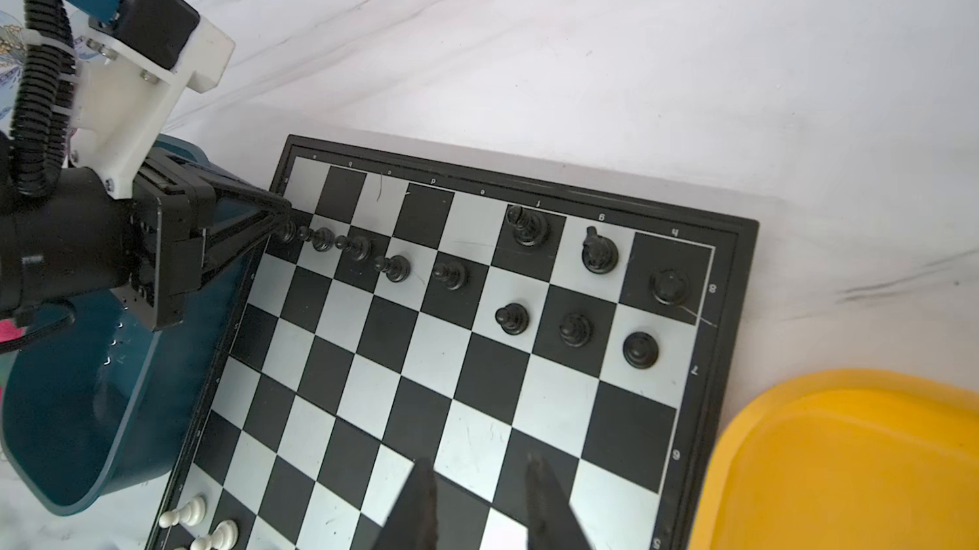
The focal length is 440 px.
> To push the black chessmen at 599,256 away from the gripper, which side of it should your hand go on, left or right, as seen from the camera?
a) left
b) right
a
> Seen from the wrist camera, if the black chessmen at 599,256 were carried over to a box held by the gripper, which way would the black chessmen at 599,256 move, right or left?
a) right
b) left
b
